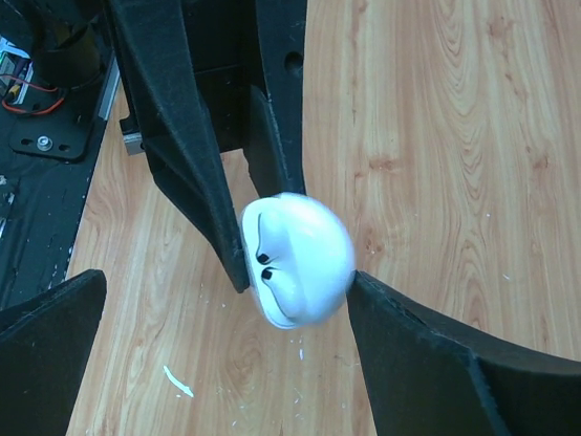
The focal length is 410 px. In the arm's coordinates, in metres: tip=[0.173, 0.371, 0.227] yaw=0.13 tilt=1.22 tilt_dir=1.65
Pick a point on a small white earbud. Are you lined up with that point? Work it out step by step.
Small white earbud: pixel (298, 245)
Going straight down, the gripper lands at: (202, 334)
Error right in the picture ≈ 0.023 m
Error up in the picture ≈ 0.008 m
Picture right, in the arm's axes = (cos(yaw), sin(yaw)) = (cos(0.13), sin(0.13)) = (0.992, 0.130)
Picture up, in the arm's axes = (-sin(yaw), cos(yaw)) = (-0.130, 0.992)
Move = error right * picture right + error up * picture up = 0.023 * (0.992, 0.130) + 0.008 * (-0.130, 0.992) = (0.022, 0.011) m
Target = tip + move = (0.173, 0.371) + (0.022, 0.011) = (0.195, 0.382) m
Length of the move = sqrt(0.022^2 + 0.011^2) = 0.025 m
Lined up (within 0.02 m)? 0.025 >= 0.02, so no
